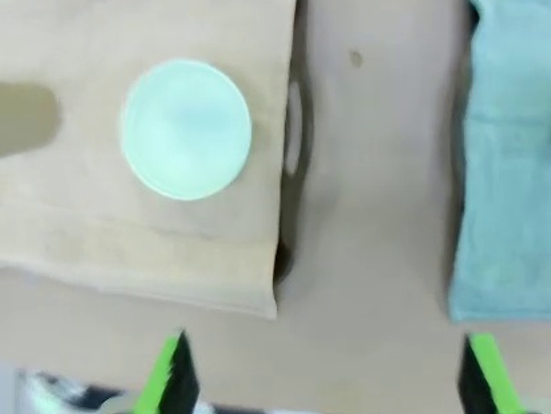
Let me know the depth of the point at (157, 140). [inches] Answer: 16.0 inches
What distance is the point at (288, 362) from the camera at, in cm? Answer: 47.3 centimetres
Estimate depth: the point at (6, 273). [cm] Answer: 52.8 centimetres
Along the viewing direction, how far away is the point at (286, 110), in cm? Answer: 42.0 centimetres
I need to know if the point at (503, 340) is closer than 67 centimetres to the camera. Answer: yes
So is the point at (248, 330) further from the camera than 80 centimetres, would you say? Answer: no
